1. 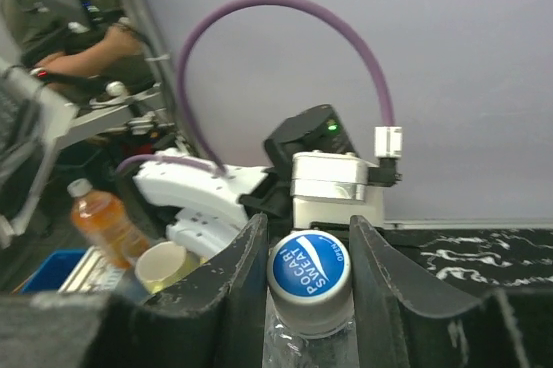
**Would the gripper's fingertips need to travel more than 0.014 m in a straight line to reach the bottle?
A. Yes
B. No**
A.

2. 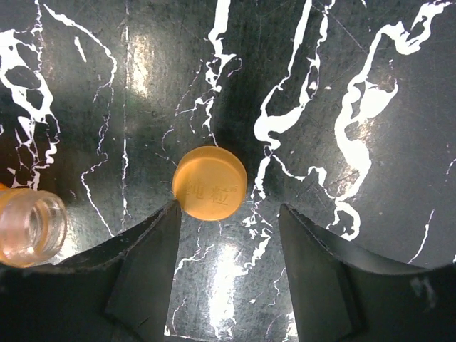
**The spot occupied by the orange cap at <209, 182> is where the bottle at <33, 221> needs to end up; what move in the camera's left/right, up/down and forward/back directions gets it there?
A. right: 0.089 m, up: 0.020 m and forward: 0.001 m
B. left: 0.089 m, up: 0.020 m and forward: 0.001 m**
A.

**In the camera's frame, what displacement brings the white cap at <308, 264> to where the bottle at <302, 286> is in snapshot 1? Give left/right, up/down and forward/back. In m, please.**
left: 0.002 m, down: 0.006 m and back: 0.004 m

